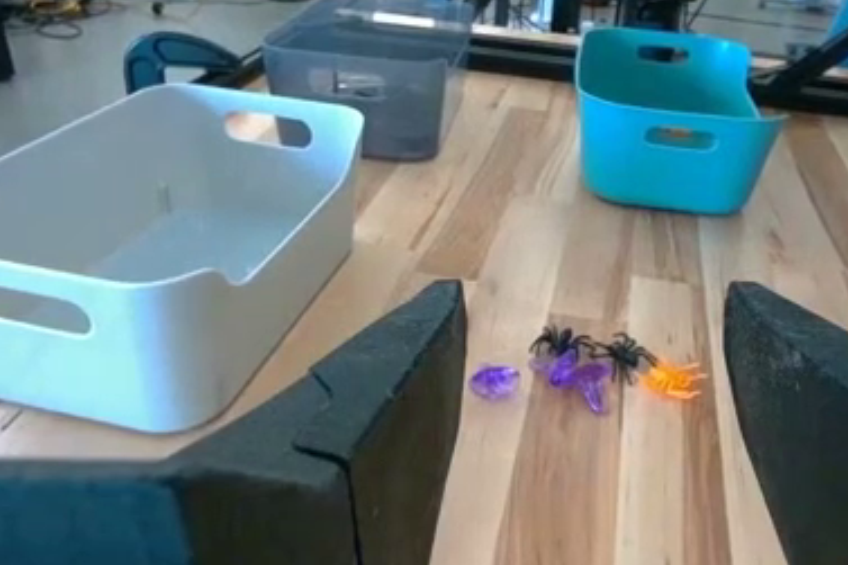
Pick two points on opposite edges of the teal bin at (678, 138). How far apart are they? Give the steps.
True size ≈ 12.8 cm
Edge pixels: (580, 111), (777, 133)
Size in the image = √((777 − 580)² + (133 − 111)²) = 198 px
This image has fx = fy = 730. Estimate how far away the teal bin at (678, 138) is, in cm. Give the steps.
Distance = focal length × true size ÷ size in the image = 730 × 12.8 ÷ 198 = 47.2 cm
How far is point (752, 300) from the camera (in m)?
0.097
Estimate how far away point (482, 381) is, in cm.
34.7
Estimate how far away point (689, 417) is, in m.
0.338
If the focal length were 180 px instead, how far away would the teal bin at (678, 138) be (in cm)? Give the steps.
Distance = focal length × true size ÷ size in the image = 180 × 12.8 ÷ 198 = 11.6 cm
